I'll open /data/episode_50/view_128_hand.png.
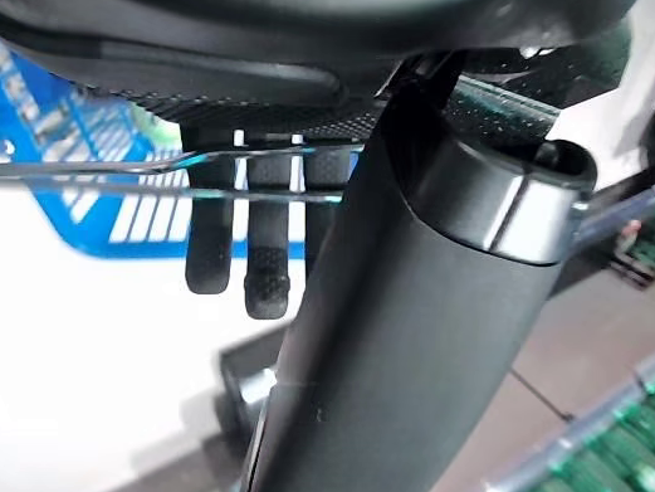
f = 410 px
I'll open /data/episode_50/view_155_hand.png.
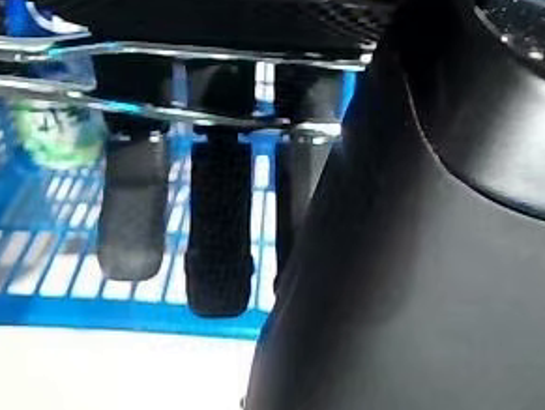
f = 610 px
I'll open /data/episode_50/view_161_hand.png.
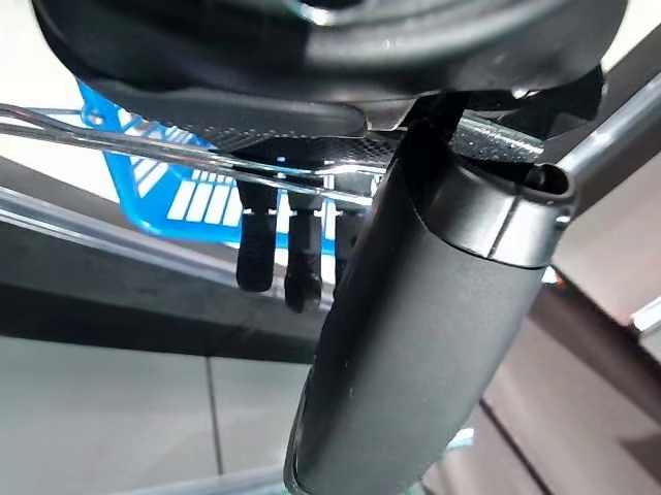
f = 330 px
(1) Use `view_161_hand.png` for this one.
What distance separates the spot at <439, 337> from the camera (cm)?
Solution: I'd estimate 8.5cm.
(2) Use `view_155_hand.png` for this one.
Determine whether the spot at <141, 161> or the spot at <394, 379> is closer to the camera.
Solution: The spot at <394, 379> is the nearer one.
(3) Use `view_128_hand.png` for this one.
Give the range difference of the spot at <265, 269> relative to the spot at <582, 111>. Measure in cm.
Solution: -115.1cm.
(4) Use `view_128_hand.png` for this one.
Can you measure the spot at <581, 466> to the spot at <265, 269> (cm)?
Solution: approx 106.2cm
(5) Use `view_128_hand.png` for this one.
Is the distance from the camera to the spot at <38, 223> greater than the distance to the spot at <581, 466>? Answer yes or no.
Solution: no
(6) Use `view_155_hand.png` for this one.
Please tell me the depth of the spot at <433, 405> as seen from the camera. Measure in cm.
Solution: Roughly 9.0cm.
